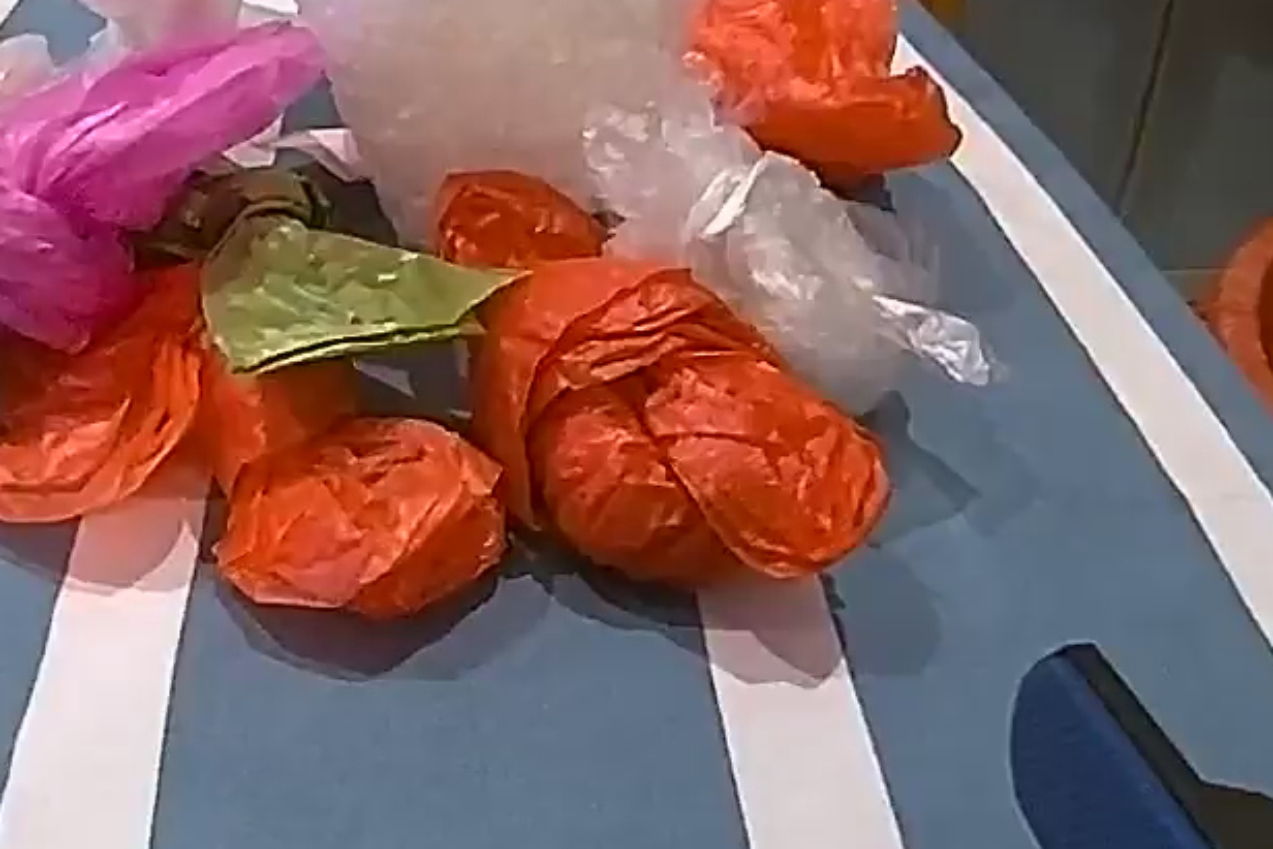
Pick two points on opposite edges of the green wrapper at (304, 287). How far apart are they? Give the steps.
True span ~ 5.5 cm
Endpoints: (202, 304), (451, 264)
Span in pixels = sqrt((451 - 202)**2 + (304 - 264)**2) = 252 px
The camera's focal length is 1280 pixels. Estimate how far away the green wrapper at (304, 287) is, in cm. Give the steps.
Depth = focal length * true span / span in pixels = 1280 * 5.5 / 252 = 27.9 cm
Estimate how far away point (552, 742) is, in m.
0.225
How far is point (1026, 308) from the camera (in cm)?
35.3
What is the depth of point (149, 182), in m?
0.275
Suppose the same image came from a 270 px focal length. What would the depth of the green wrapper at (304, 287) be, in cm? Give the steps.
Depth = focal length * true span / span in pixels = 270 * 5.5 / 252 = 5.9 cm
